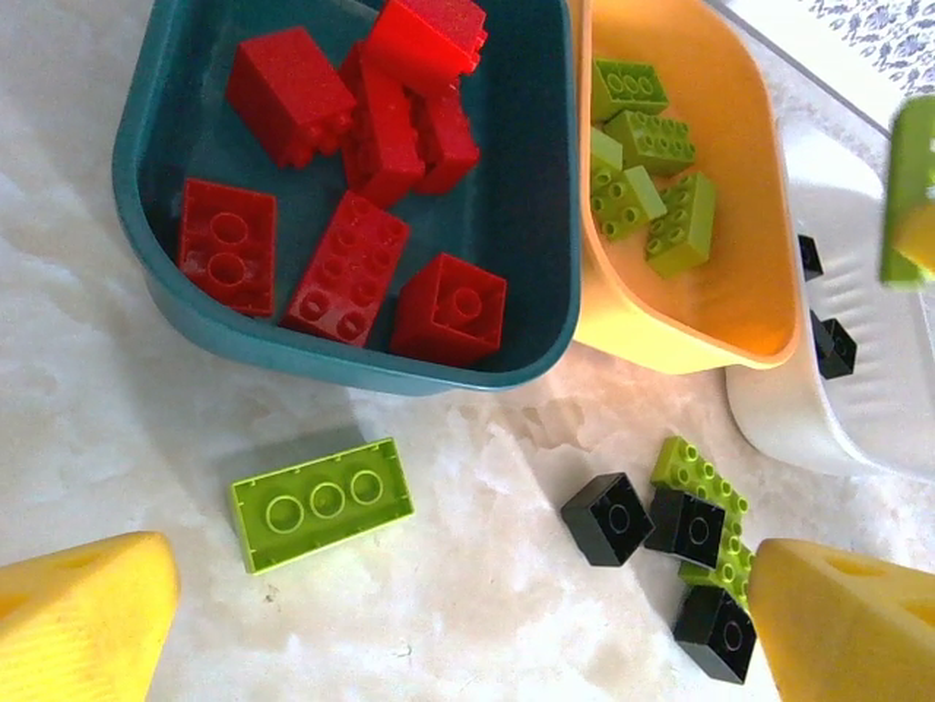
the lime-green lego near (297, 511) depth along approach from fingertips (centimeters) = 9.0
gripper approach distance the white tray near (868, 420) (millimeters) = 288
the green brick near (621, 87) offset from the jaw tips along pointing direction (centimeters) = 33.5
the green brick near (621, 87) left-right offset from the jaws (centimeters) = right by 10.1
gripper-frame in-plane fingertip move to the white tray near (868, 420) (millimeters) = right by 299, down by 154
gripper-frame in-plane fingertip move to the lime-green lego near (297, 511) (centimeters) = left by 5.9, down by 6.8
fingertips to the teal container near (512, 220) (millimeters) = 207
